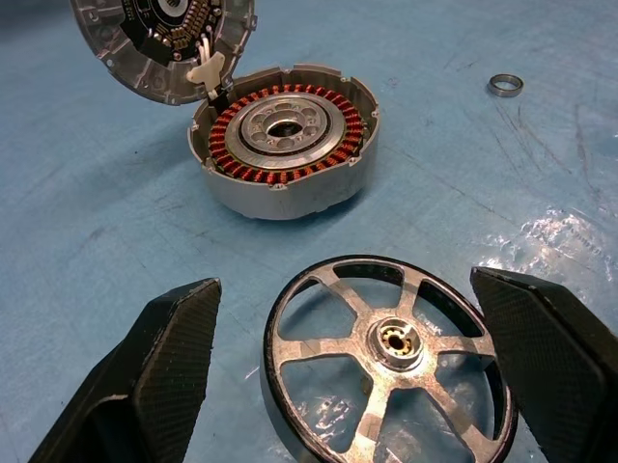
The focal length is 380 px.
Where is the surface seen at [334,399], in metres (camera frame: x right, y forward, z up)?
(0.009, 0.138, -0.060)

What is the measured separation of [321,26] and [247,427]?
29.9 cm

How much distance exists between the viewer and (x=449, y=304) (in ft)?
0.461

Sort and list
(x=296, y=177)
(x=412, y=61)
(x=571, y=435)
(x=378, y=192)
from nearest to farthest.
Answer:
(x=571, y=435) < (x=296, y=177) < (x=378, y=192) < (x=412, y=61)

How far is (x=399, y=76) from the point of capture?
26.2 centimetres

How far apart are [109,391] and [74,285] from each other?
14.8 centimetres

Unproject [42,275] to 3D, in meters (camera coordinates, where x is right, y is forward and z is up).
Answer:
(-0.132, 0.189, -0.020)

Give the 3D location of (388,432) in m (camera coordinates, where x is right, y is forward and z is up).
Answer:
(0.028, 0.132, -0.069)

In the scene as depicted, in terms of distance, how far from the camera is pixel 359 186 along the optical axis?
0.191 m

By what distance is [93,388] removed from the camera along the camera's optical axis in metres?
0.061

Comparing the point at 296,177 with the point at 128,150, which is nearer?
the point at 296,177

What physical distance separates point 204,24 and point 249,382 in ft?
0.557

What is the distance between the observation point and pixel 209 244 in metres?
0.191

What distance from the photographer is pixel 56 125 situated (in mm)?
251

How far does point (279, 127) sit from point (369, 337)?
0.124 meters

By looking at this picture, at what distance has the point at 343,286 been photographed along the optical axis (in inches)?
5.38

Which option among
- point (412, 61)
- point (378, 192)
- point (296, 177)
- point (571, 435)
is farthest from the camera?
point (412, 61)

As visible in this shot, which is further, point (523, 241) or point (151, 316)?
point (523, 241)

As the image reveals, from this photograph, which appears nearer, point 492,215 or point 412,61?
point 492,215

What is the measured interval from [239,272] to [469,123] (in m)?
0.165

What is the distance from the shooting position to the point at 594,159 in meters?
0.207

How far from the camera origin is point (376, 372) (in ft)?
0.389

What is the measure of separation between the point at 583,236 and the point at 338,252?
4.54 inches
